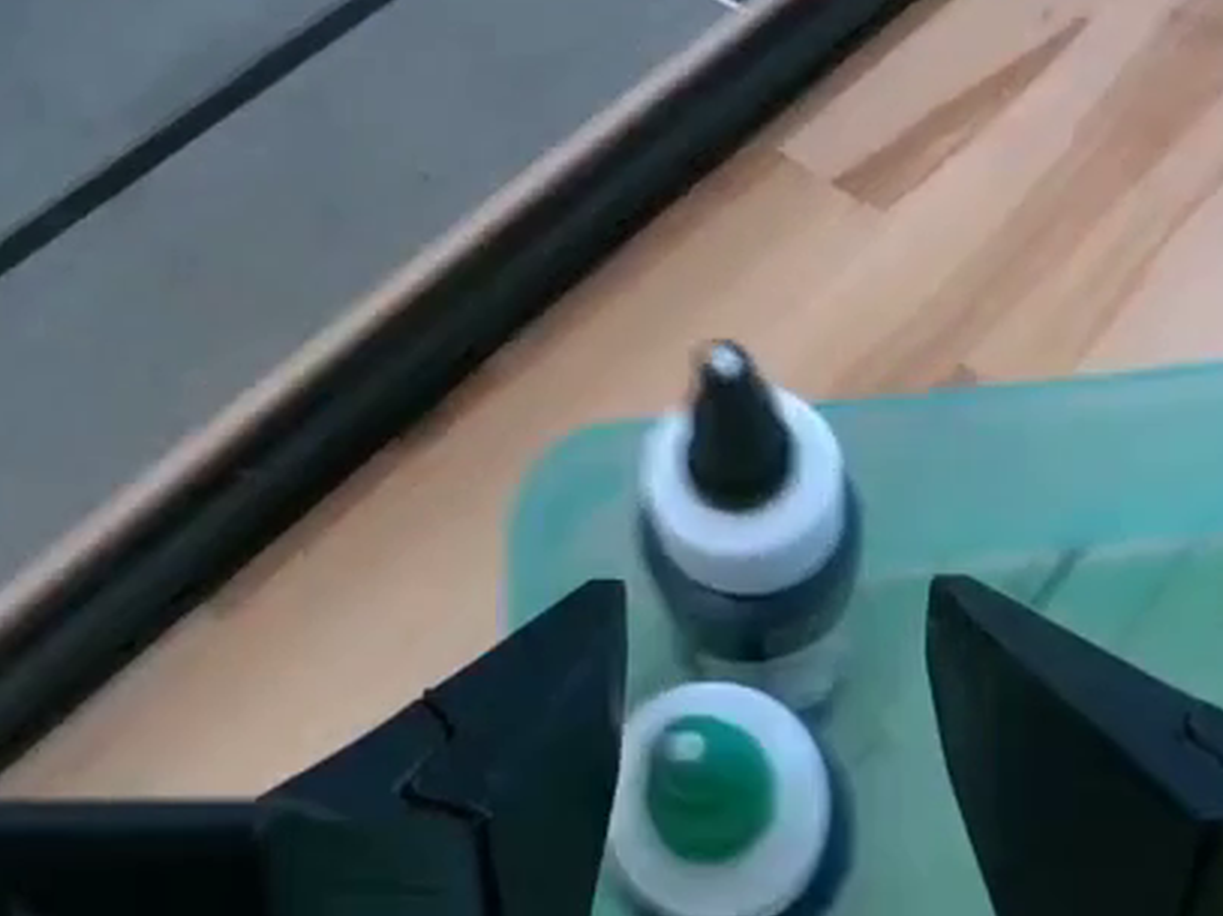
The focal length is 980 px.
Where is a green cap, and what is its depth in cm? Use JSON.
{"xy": [710, 776], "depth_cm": 10.4}
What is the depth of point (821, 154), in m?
0.287
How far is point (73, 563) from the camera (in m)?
0.227
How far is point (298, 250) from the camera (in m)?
1.450
